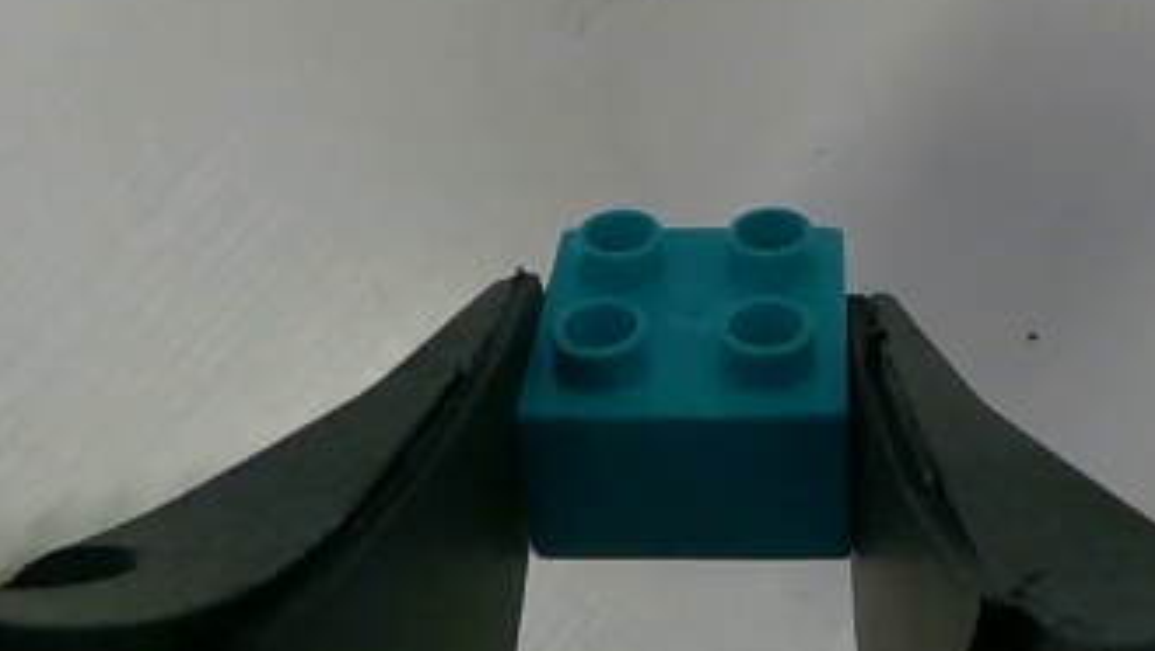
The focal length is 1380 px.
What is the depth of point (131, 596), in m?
0.067
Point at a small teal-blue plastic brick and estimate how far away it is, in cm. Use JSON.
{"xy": [687, 372], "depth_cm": 12.8}
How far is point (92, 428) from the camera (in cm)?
32.2
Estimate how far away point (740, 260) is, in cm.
14.0
